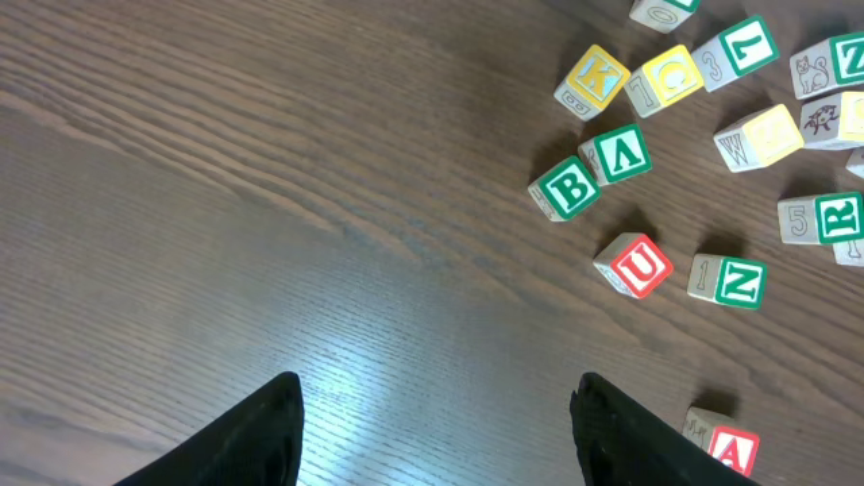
The cube at (635,265) measures 39 millimeters across.
